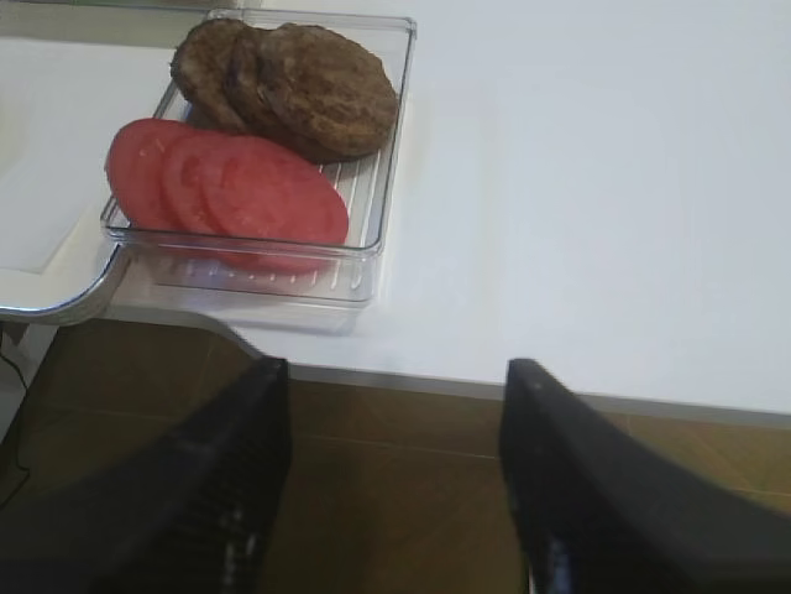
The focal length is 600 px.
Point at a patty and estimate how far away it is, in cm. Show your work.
Pixel: (325, 86)
Endpoints: (257, 54), (394, 121)
Size in pixels = √((394 − 257)² + (121 − 54)²) = 153 px
True size ≈ 8.7 cm
Depth = focal length × true size / size in pixels = 600 × 8.7 / 153 = 34.1 cm
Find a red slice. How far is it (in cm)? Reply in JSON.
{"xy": [132, 167], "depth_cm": 29.1}
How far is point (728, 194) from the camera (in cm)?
36.3
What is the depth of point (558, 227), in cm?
34.9
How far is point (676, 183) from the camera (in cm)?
36.8
